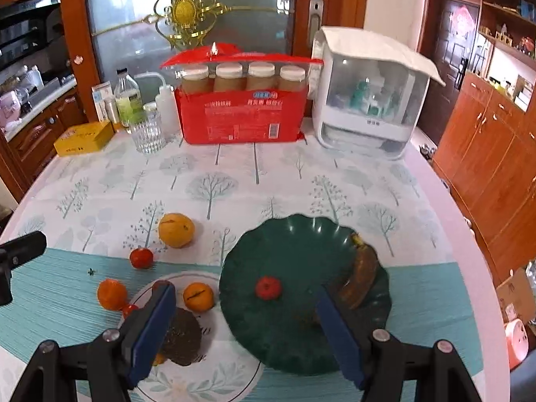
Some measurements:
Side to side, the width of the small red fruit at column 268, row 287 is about 1.4 inches.
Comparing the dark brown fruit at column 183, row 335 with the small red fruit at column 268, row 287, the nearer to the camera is the dark brown fruit.
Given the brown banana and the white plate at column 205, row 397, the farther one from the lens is the brown banana.
